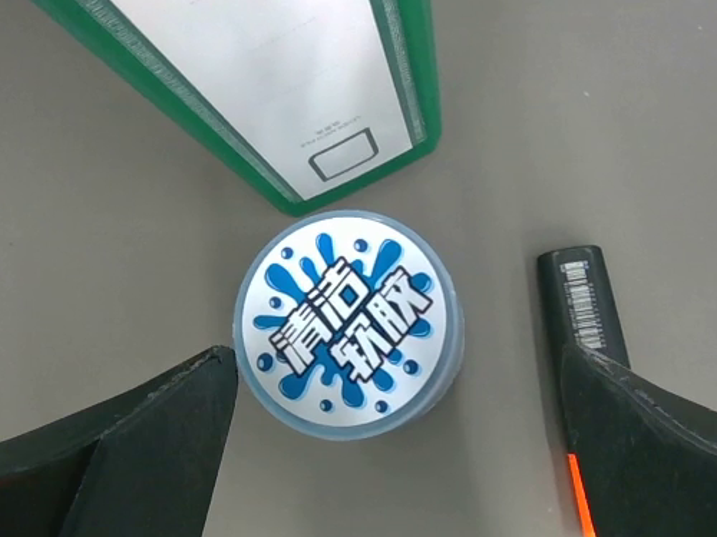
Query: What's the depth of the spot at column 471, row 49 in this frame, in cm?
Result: 23.8
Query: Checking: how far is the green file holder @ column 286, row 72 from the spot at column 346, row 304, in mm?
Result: 63
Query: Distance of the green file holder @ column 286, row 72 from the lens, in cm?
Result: 14.7
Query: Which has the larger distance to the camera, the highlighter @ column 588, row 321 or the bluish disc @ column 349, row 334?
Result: highlighter
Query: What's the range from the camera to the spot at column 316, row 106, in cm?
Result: 16.6
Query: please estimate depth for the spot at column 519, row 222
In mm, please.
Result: 219
